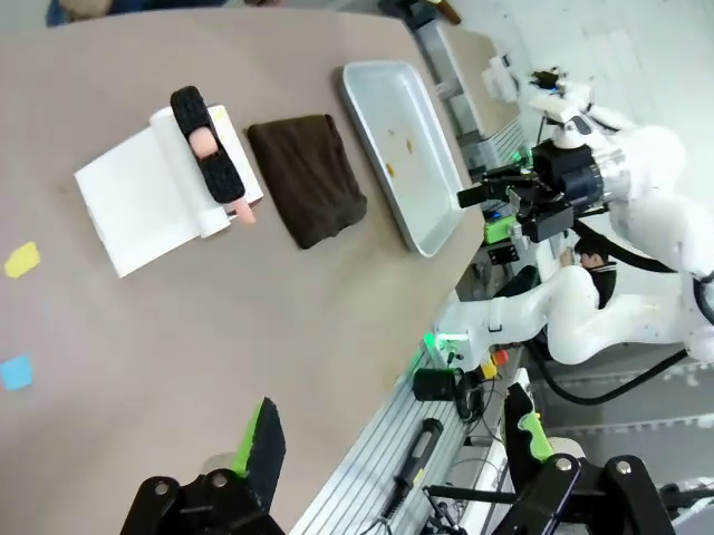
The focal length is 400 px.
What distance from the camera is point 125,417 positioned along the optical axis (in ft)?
0.956

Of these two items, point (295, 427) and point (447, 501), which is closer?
point (295, 427)

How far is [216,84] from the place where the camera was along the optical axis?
1.375 feet

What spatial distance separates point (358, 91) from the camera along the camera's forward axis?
25.62 inches

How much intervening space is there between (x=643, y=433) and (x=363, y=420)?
3096mm

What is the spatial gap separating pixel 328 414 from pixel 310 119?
0.388 metres

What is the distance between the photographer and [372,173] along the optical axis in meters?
0.643

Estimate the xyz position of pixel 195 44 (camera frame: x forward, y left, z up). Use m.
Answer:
(0.399, 0.190, 0.271)

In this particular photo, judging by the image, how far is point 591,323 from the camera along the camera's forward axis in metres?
0.766

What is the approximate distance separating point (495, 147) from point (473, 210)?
1104mm

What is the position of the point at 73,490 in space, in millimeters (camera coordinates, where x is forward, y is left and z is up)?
(236, 230, -176)

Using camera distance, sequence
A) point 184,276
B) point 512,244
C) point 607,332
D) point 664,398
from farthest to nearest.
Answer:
point 664,398 > point 512,244 > point 607,332 > point 184,276

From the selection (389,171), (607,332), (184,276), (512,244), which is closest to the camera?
(184,276)

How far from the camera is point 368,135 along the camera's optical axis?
1.985 feet

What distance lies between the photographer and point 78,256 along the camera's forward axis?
28.1 cm

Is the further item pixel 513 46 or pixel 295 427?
pixel 513 46

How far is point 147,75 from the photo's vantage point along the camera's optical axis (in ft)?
1.136

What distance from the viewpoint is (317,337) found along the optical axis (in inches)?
19.26

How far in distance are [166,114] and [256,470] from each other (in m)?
0.275

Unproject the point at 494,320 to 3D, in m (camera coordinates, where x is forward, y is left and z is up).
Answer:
(0.917, -0.326, -0.111)

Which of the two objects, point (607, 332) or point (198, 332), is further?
point (607, 332)

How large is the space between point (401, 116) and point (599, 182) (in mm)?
443

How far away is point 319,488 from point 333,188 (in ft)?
1.271
